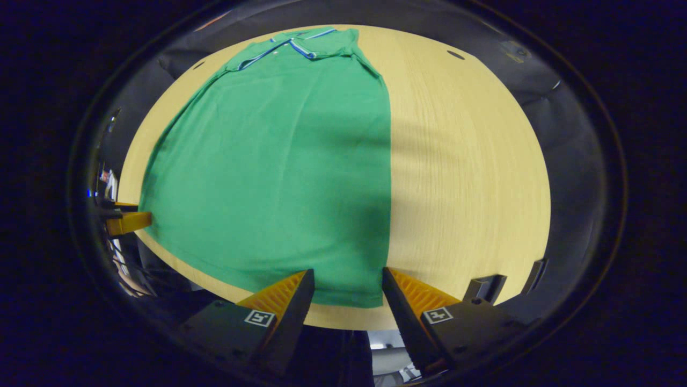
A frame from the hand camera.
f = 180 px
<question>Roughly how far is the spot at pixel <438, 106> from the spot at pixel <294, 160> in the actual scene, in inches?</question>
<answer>7.6in</answer>
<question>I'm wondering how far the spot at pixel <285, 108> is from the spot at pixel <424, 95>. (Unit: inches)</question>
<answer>7.0in</answer>
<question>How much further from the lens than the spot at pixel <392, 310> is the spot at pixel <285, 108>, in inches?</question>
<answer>2.6in</answer>
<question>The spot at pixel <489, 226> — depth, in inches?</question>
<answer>5.5in</answer>
